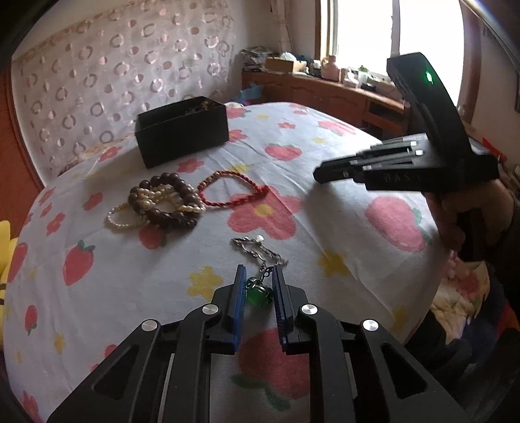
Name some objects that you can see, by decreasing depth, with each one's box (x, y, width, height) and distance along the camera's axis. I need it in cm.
1. cardboard box: [265, 57, 42, 16], 142.4 cm
2. pink bottle: [321, 55, 20, 27], 125.4 cm
3. wooden cabinet: [242, 72, 167, 66], 98.7 cm
4. black box: [135, 96, 94, 73], 21.9 cm
5. red braided bracelet: [197, 171, 72, 36], 19.2 cm
6. white pearl bracelet: [137, 184, 69, 29], 17.7 cm
7. brown bead bracelet: [128, 173, 78, 55], 17.5 cm
8. white pearl bracelet: [105, 203, 42, 27], 16.7 cm

